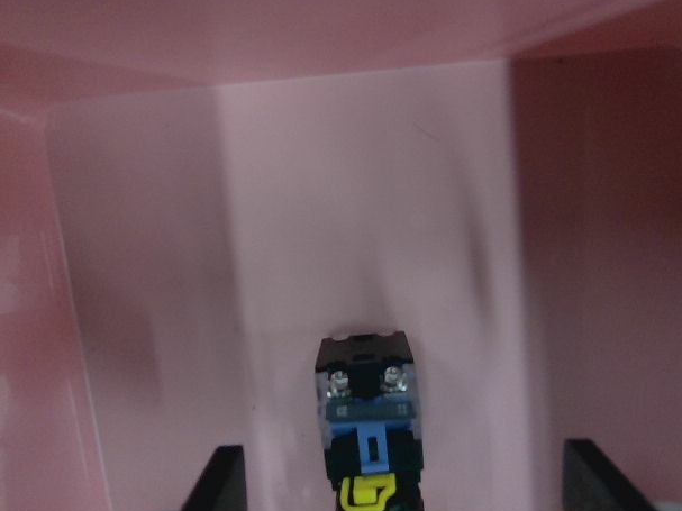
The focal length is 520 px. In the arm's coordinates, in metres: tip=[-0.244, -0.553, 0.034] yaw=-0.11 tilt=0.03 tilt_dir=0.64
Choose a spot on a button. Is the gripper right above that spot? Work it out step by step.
Button: pixel (365, 428)
Where the gripper would land: (400, 454)
Gap right in the image ~ -0.010 m
Gap up in the image ~ 0.011 m
Image right, in the arm's axes = (cos(yaw), sin(yaw)) = (cos(-0.11), sin(-0.11)) = (0.994, -0.110)
Image up, in the arm's axes = (-sin(yaw), cos(yaw)) = (0.110, 0.994)
Move = gap right * image right + gap up * image up = -0.010 * (0.994, -0.110) + 0.011 * (0.110, 0.994) = (-0.009, 0.012) m
Target = tip + move = (-0.244, -0.553) + (-0.009, 0.012) = (-0.253, -0.541) m
Length of the move = sqrt((-0.009)**2 + 0.012**2) = 0.015 m
Lined up (within 0.02 m)? 0.015 < 0.02, so yes
